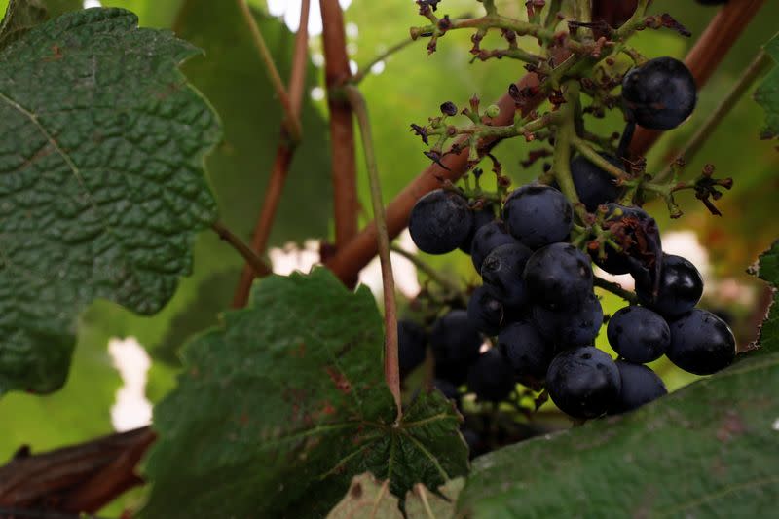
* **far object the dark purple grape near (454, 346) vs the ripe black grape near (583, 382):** The dark purple grape
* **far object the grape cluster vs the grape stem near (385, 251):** The grape stem
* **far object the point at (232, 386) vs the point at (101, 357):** The point at (101, 357)
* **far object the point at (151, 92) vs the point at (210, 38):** The point at (210, 38)
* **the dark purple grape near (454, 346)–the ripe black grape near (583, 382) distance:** 78 mm
